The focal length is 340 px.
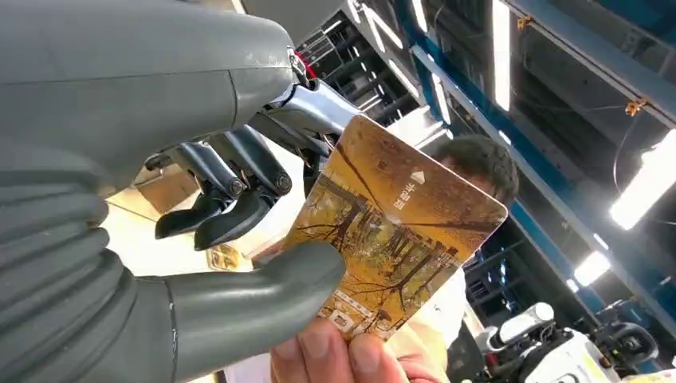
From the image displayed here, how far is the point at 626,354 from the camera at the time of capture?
59.31 inches
